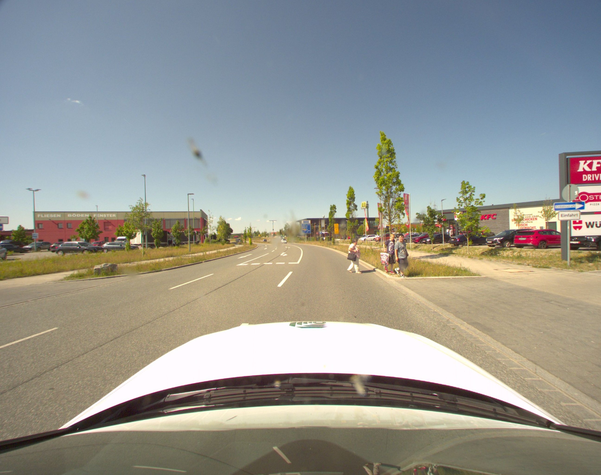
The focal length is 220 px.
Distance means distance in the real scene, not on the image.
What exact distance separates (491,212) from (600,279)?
49136mm

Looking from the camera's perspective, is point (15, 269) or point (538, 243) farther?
point (538, 243)

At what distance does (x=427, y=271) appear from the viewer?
8.61 metres

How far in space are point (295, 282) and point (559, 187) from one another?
458 inches

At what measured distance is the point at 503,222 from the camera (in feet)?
142

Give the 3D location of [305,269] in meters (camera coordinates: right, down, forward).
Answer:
(0.02, 1.55, 10.50)

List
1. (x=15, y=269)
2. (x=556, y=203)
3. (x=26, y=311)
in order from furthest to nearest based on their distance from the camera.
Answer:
(x=15, y=269), (x=556, y=203), (x=26, y=311)

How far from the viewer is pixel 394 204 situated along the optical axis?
12.6m

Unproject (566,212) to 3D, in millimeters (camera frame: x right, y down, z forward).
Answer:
(9326, -846, 8022)

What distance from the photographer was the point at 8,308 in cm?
597

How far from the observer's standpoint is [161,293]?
21.7 ft

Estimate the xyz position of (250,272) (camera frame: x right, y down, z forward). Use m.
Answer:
(-2.49, 1.62, 10.27)

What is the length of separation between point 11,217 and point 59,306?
9.41 m

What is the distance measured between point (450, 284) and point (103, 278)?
14.0 m

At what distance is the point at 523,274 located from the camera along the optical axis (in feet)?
24.3

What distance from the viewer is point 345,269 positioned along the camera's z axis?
1060 cm

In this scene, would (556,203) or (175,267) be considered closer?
(556,203)

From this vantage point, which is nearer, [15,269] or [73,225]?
[15,269]

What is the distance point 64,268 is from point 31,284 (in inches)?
192

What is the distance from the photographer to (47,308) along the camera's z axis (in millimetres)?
5622

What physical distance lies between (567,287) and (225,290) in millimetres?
8936

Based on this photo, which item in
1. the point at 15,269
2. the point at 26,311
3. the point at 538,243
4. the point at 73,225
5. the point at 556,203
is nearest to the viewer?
the point at 26,311

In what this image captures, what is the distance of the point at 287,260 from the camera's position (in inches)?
602
